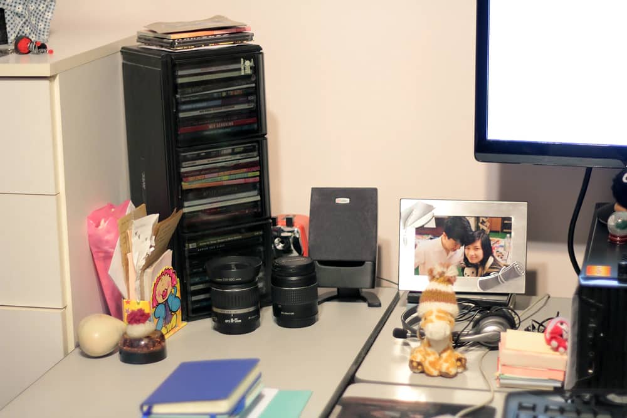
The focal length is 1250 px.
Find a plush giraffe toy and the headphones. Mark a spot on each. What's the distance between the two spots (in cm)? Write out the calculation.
Plush giraffe toy: at (438, 327), depth ~ 181.2 cm
Headphones: at (477, 323), depth ~ 193.7 cm
Offset in the image plane ~ 7.3 cm
Depth offset = 193.7 - 181.2 = 12.5 cm
Distance = sqrt(offset in the image plane**2 + depth offset**2) = sqrt(7.3**2 + 12.5**2) = 14.5 cm
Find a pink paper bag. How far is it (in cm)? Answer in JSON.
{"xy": [106, 249], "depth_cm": 199.6}
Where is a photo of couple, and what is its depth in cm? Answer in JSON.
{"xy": [463, 244], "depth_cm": 206.7}
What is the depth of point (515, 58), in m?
1.95
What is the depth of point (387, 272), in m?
2.27
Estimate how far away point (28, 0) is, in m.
2.12
